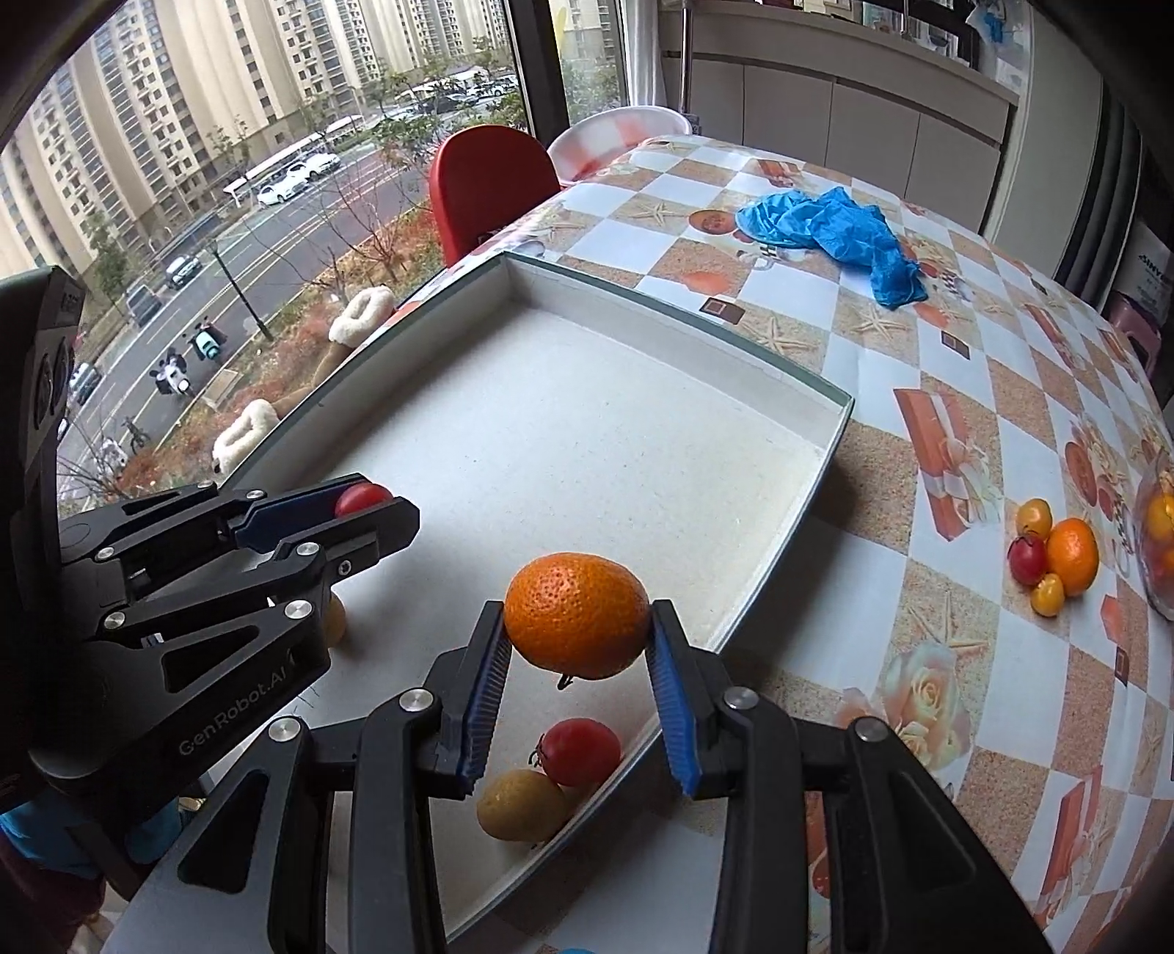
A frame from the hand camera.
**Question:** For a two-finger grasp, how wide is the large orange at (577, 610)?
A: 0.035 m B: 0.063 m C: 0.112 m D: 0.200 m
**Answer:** A

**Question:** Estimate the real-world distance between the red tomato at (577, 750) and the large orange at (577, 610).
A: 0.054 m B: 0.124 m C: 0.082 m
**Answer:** A

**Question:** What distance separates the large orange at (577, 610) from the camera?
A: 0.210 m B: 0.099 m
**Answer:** B

